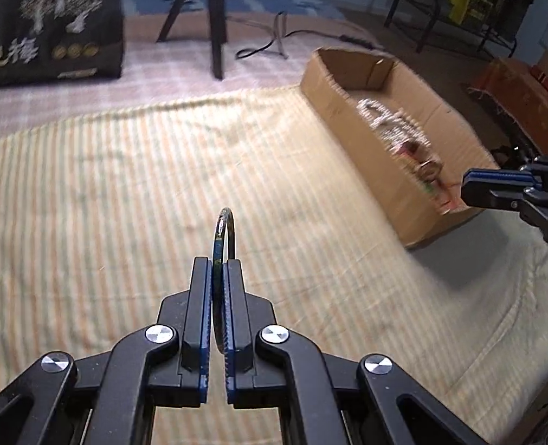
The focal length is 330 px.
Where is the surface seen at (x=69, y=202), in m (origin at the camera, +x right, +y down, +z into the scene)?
(-0.171, -0.013, 0.244)

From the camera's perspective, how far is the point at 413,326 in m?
0.27

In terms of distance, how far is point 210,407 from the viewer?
198mm

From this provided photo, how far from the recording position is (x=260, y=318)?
0.312 feet

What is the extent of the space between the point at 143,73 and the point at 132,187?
19.1 cm

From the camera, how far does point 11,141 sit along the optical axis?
0.826ft

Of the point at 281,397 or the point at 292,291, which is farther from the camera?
the point at 292,291

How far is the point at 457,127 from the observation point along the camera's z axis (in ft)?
1.29

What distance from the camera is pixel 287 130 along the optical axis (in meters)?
0.37

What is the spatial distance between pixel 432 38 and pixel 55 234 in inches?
97.97

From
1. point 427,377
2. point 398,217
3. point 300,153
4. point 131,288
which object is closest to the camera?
point 131,288

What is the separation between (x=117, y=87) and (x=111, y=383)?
1.228ft

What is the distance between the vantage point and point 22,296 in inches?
7.46

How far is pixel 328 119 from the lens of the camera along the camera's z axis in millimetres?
378

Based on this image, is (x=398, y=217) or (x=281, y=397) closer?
(x=281, y=397)

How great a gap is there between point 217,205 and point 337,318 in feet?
0.46

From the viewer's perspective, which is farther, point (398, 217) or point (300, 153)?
point (300, 153)

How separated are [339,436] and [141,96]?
1.247 feet

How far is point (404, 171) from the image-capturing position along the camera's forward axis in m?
0.29

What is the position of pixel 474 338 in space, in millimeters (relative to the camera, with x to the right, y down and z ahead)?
(208, 121, 283)

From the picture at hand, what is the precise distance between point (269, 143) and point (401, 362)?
0.26 m

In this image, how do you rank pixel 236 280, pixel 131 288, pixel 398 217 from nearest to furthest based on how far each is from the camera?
1. pixel 236 280
2. pixel 131 288
3. pixel 398 217

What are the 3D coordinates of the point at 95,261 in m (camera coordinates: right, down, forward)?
(-0.133, 0.032, 0.227)
